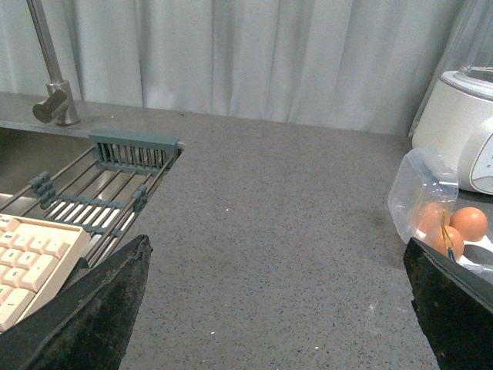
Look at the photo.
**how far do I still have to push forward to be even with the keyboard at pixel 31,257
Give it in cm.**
15.7 centimeters along the approach axis.

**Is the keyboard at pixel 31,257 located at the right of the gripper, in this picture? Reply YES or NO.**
NO

